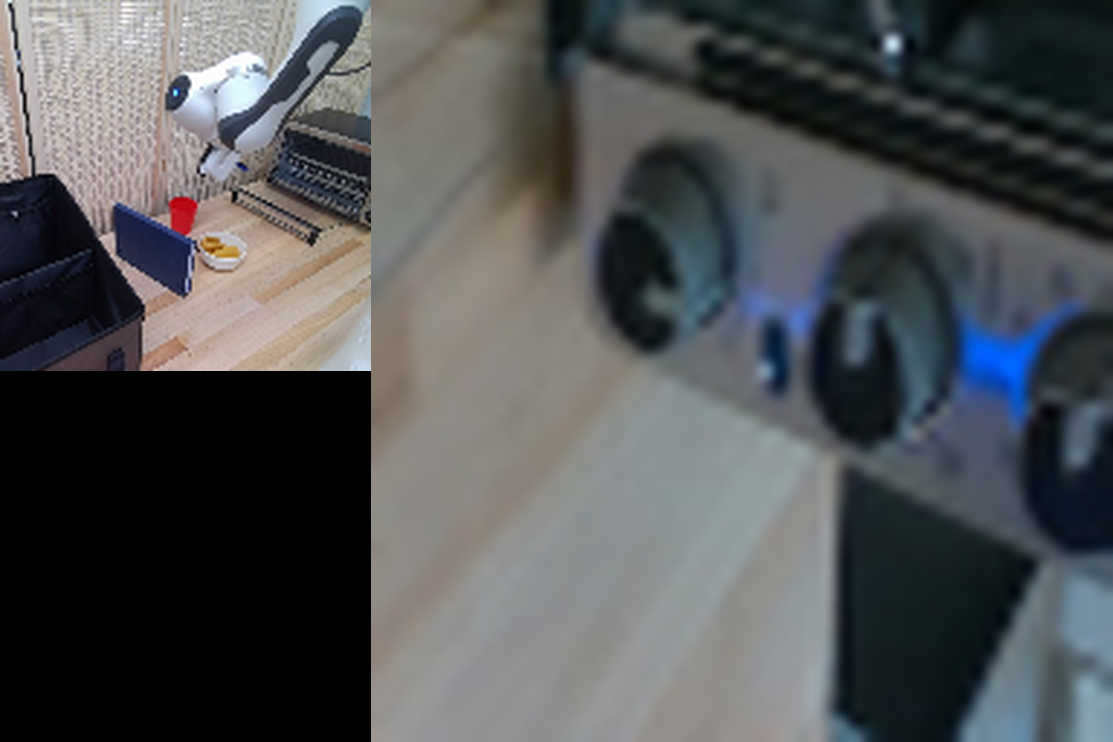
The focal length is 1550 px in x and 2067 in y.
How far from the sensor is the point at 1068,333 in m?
0.383

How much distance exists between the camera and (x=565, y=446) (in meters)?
0.522

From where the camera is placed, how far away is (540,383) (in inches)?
19.61

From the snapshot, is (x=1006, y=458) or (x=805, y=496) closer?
(x=1006, y=458)

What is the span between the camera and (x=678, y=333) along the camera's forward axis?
0.418 meters

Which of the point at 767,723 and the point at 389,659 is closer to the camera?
the point at 389,659

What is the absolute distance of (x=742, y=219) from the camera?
42.1 centimetres

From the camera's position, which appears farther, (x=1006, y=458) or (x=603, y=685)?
(x=603, y=685)

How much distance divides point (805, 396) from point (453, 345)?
0.341ft

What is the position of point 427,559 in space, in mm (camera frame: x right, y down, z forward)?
(-95, 43, 464)

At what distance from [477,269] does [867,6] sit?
0.409 feet

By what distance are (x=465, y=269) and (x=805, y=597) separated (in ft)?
1.186

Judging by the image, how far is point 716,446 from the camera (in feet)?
2.094

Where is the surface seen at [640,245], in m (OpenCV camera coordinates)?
(-0.027, -0.025, 0.413)

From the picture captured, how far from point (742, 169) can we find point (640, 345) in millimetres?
45

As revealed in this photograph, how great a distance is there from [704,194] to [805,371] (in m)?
0.046

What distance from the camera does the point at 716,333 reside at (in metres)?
0.439

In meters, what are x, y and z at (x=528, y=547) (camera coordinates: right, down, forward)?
(-0.071, 0.044, 0.514)

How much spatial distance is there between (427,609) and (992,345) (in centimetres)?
18.6

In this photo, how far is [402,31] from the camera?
38.1 centimetres

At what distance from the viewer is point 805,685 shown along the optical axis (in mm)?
800
